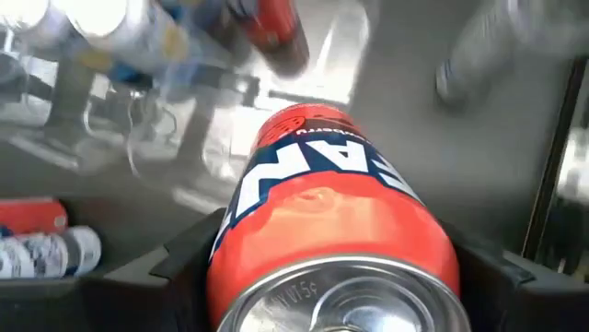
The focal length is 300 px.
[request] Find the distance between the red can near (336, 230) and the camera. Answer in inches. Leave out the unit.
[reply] 2.5
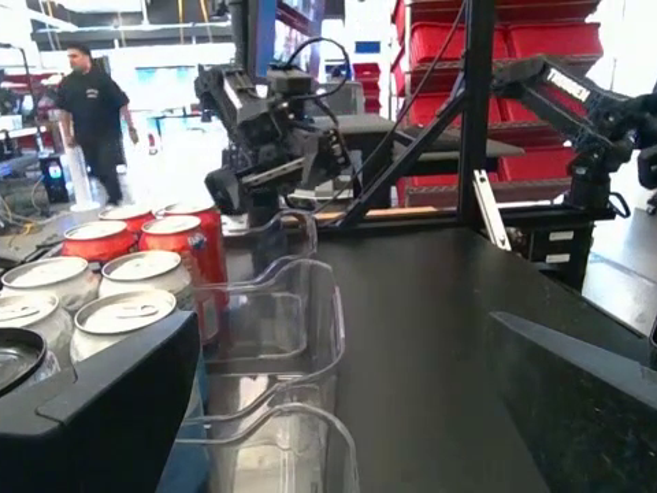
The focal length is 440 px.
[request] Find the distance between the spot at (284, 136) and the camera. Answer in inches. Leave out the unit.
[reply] 22.3
